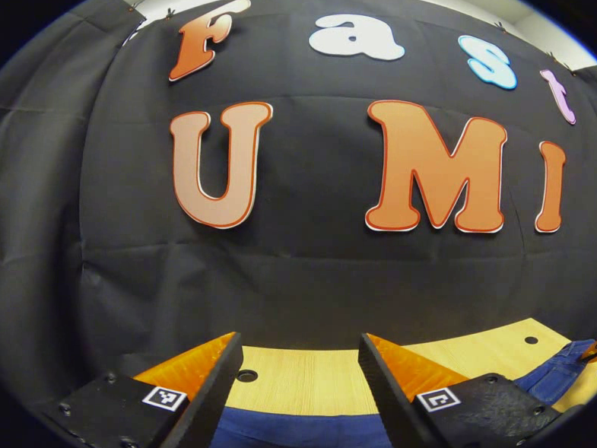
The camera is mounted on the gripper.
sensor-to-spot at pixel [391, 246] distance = 51.7 cm.
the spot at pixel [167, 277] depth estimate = 60.6 cm.
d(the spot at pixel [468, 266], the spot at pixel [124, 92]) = 109.3 cm.
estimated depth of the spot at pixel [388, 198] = 48.3 cm.
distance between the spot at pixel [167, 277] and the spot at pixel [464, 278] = 81.5 cm.
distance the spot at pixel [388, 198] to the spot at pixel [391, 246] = 12.5 cm.
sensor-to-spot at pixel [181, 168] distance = 52.8 cm.
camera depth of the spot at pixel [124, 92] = 46.4 cm.
